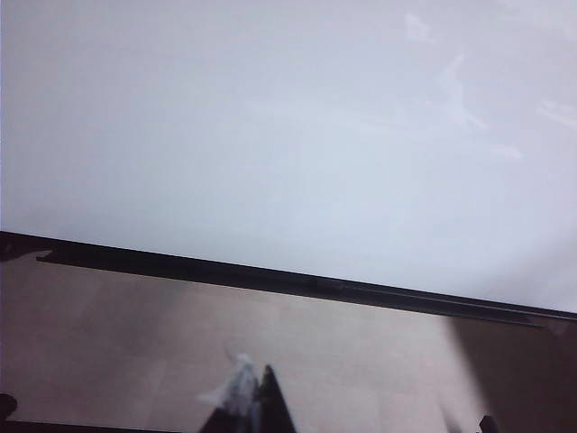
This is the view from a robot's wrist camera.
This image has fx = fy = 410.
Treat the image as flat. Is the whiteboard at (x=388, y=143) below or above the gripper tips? In the image, the whiteboard at (x=388, y=143) is above the gripper tips.
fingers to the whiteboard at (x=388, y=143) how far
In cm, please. The fingertips are 37.0cm from the whiteboard at (x=388, y=143).
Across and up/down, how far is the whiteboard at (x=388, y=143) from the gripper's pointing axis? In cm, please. It's 10.2cm right and 6.1cm down.
